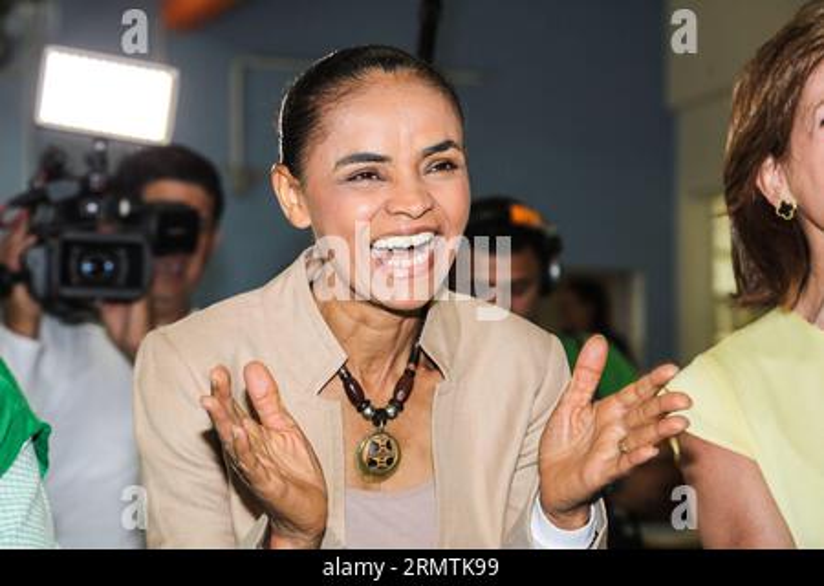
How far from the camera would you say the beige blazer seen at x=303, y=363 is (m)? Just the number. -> 1.84
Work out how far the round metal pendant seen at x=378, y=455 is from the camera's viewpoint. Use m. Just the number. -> 1.83
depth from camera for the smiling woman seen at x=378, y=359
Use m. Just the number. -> 1.88
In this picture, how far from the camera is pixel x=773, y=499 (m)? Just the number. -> 1.77
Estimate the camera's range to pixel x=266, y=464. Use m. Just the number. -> 1.67
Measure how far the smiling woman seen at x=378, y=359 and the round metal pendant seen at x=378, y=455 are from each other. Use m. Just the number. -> 0.10
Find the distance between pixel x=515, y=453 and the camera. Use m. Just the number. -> 1.85
